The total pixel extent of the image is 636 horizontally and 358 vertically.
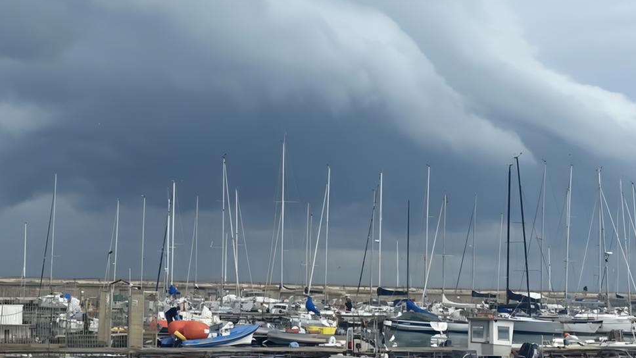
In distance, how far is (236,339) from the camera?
49.1m

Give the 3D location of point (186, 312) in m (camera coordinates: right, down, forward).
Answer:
(-10.15, 10.33, 59.25)

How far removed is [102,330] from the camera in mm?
43005

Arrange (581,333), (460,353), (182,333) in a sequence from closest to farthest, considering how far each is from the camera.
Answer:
(460,353) → (182,333) → (581,333)

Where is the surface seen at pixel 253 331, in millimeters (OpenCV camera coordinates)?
(-4229, 9985, 50371)

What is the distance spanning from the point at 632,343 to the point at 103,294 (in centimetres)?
3579

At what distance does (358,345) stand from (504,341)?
7.89 metres

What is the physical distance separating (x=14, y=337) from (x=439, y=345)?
2698 cm

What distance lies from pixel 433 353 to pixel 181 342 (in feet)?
50.5

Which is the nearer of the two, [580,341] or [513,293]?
[580,341]

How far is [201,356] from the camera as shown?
42.4 metres

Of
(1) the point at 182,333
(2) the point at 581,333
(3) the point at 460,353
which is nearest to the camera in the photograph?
(3) the point at 460,353

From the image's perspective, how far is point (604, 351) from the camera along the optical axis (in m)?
48.1

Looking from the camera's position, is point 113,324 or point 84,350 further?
point 113,324

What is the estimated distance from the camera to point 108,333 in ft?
140

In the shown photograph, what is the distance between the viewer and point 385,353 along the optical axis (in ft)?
132

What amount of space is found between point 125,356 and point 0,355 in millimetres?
6292

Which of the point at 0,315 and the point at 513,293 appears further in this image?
the point at 513,293

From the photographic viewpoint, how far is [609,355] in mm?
48203

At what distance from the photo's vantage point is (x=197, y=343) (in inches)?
1878

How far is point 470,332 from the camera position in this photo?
4212 centimetres

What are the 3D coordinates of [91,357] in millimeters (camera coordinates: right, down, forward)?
(-12486, 9788, 42215)

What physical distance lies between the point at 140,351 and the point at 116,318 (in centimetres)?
1047
